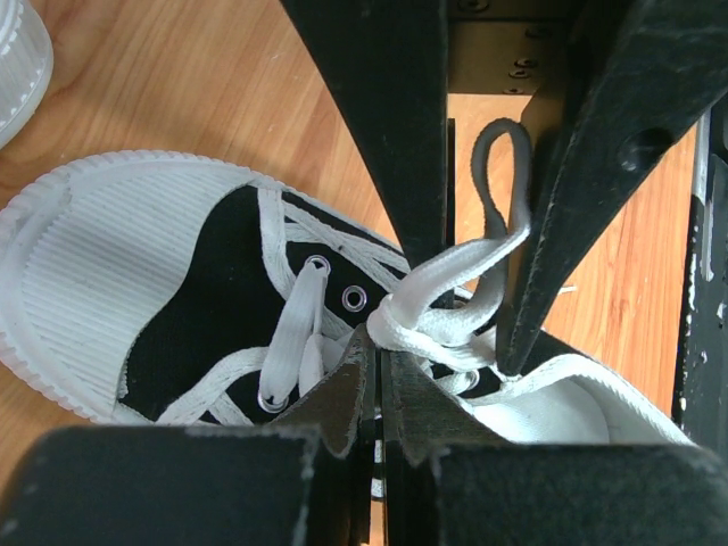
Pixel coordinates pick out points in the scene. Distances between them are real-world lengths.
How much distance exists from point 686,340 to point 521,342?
0.26 meters

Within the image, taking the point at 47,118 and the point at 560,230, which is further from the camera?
the point at 47,118

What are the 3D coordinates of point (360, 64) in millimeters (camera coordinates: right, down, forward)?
(-1, -31, 72)

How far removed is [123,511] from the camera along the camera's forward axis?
32 millimetres

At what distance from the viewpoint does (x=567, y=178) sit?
88 mm

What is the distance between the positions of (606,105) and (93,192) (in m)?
0.13

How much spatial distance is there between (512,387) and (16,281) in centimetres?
14.2

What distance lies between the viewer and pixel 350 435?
72 mm

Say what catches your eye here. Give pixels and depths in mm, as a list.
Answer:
- knot [395, 328]: 113 mm

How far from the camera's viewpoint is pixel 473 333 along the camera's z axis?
0.13 meters

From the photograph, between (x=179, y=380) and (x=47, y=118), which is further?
(x=47, y=118)

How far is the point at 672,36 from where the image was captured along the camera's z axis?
6.1 centimetres

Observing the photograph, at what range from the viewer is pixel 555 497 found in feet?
0.10

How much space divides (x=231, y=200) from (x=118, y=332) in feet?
0.16

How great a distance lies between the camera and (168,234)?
5.60 inches

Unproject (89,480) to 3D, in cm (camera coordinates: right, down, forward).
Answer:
(-1.8, 1.4, 3.3)

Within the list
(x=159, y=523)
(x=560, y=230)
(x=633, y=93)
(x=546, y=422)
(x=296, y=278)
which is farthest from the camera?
(x=546, y=422)

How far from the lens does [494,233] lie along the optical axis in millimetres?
110
